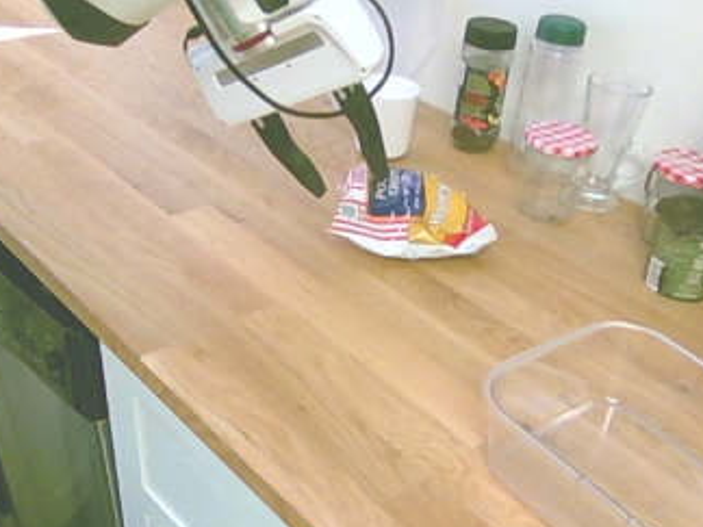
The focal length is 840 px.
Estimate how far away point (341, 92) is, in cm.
74.6
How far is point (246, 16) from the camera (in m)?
0.70
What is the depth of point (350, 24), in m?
0.70
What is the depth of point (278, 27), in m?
0.71
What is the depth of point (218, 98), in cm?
81.3
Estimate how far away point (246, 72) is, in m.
0.78
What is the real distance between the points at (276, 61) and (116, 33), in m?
0.15
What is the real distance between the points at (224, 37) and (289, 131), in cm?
12.6
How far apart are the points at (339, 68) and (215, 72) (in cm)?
14.3
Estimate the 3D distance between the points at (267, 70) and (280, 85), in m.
0.02
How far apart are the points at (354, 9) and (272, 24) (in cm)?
7.0
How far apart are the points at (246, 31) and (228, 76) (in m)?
0.07
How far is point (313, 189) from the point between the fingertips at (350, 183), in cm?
4.1
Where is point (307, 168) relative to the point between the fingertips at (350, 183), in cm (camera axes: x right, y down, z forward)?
-4.4, -1.8, 1.1
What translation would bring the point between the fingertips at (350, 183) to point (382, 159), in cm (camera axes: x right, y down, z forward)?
3.2, -1.4, -3.8
